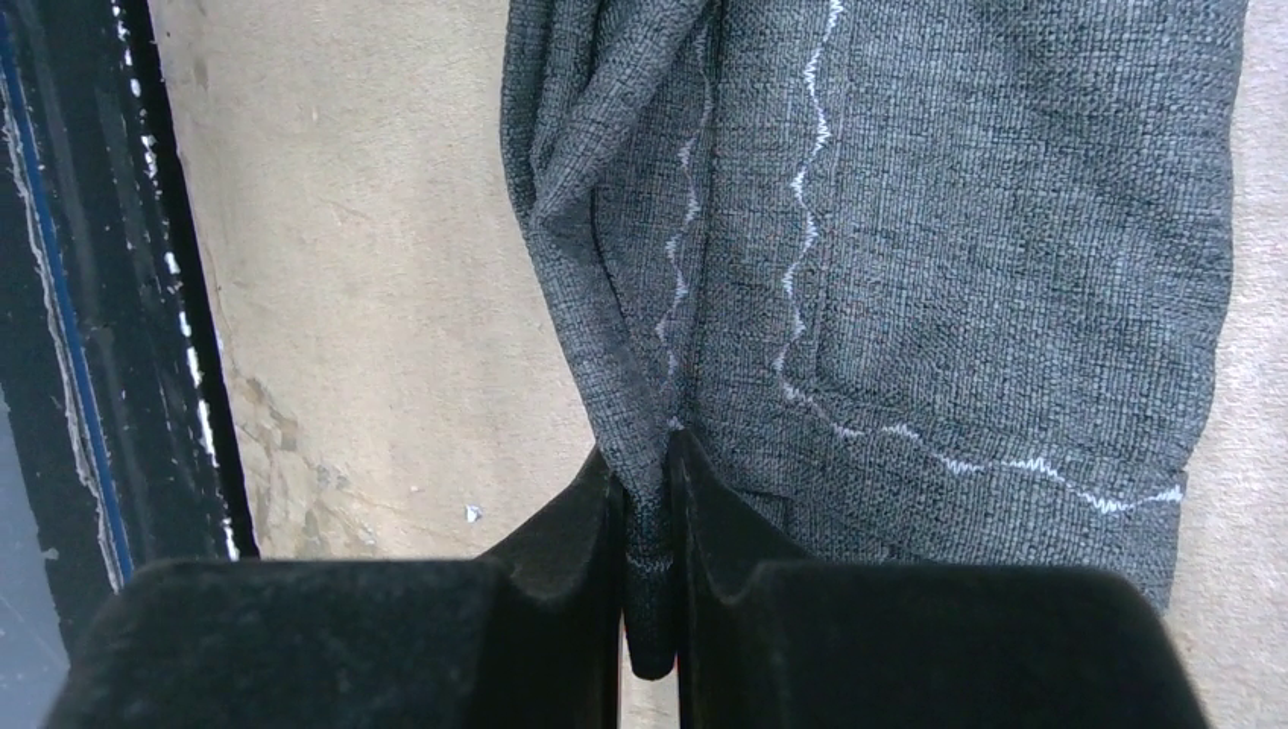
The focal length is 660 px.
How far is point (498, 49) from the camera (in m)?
0.17
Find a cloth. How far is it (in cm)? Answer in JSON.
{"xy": [874, 204], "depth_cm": 12.8}
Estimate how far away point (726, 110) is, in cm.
13.7
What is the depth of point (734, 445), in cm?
14.5
